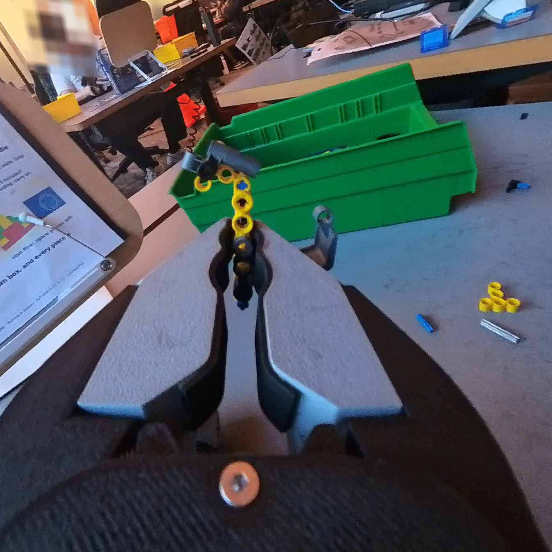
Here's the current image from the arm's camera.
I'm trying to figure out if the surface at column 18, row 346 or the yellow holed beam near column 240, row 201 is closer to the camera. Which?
the yellow holed beam near column 240, row 201

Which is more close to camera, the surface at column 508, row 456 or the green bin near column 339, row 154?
the surface at column 508, row 456

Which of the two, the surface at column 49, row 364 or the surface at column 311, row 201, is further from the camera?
the surface at column 311, row 201

